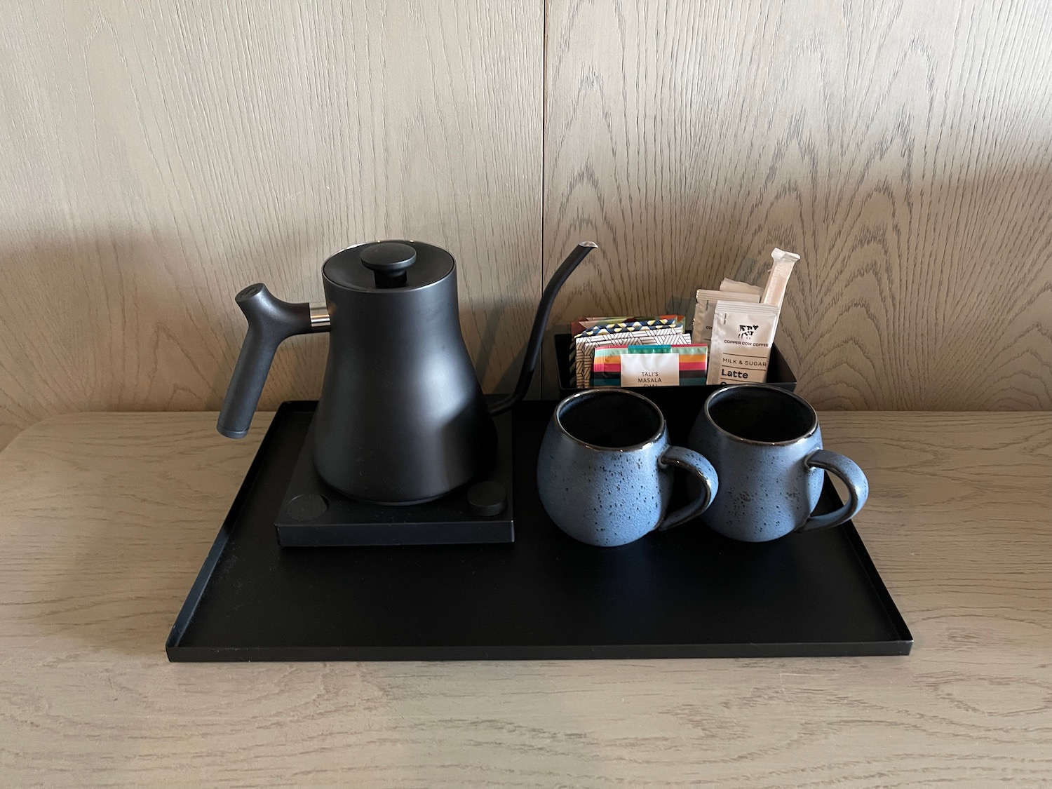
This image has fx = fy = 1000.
1. How far from the camera would you say the black kettle at (386, 370) is (centimeters)? Reply in plain English.
Maybe 71 cm.
2. Range to the rainbow striped packaging at (651, 365) (centimeters)? Reply in plain English.
81 cm.
3. farther from camera: the speckled mug at (614, 468) than the white sachet at (740, 342)? True or false?
False.
4. Need depth of the kettle lid from the camera. Answer in centimeters. Reply in plain English.
About 68 cm.
5. From the kettle lid at (388, 265), how far is the speckled mug at (614, 468) (centimeters)? Reply in plain English.
Just about 21 cm.
6. Please report the distance between the lens and point (1002, 55). Answer in centimeters. Reply in plain English.
It's 77 cm away.
7. Guess how far point (641, 372) is from the lens. Answer in centimeters. Reply in plain English.
Estimated at 81 cm.
8. Range to point (372, 418) (centimeters)? Reply in plain English.
Roughly 73 cm.
